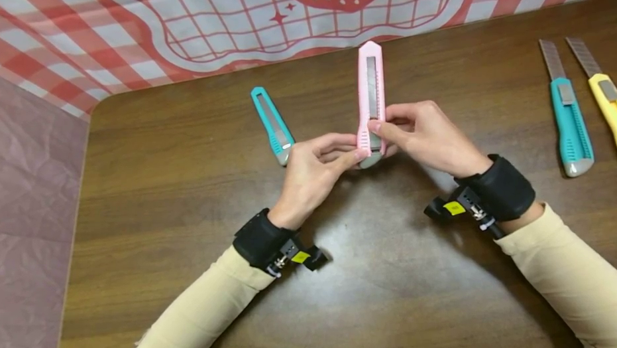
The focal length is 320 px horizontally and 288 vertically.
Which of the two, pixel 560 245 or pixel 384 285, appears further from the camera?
pixel 384 285

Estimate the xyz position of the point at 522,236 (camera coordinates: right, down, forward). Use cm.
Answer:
(20.6, 6.7, 30.0)

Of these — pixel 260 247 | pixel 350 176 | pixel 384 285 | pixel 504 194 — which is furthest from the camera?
pixel 350 176

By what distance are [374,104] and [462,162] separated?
0.396 ft

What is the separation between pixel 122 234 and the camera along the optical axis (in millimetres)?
491

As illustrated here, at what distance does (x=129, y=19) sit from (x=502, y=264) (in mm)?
596

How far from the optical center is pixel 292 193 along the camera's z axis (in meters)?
0.359

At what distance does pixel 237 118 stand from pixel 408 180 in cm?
29.2

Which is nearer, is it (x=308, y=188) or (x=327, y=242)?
(x=308, y=188)

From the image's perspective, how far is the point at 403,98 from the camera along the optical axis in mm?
476

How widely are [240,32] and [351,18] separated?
0.167 metres

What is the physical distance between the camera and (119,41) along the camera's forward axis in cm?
47.3

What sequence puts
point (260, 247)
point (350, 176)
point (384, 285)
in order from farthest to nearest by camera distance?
1. point (350, 176)
2. point (384, 285)
3. point (260, 247)

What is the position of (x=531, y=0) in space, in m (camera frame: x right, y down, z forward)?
(0.341, -0.293, 0.467)

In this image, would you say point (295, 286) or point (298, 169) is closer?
point (298, 169)

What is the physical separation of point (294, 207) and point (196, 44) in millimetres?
337

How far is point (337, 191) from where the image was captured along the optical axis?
1.490ft

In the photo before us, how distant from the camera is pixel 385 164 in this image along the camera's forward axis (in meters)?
0.450

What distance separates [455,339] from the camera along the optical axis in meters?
0.367

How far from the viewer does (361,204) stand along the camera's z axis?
1.450 ft

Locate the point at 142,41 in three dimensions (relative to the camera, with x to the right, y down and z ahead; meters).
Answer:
(-0.241, -0.214, 0.480)

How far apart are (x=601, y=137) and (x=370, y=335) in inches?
16.22

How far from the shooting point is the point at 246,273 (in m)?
0.363
